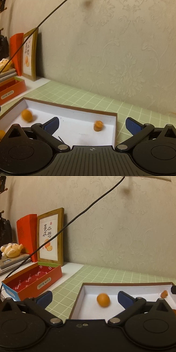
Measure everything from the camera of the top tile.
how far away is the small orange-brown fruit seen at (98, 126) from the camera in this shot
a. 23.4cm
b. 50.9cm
a
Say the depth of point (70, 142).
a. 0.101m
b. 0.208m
b
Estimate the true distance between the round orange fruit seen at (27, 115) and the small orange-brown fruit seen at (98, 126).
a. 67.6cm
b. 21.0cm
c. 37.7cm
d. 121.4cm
b
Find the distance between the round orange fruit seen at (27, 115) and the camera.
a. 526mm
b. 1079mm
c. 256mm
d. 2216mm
c
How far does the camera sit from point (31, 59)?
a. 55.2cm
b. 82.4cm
a
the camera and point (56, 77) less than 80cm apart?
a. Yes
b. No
a
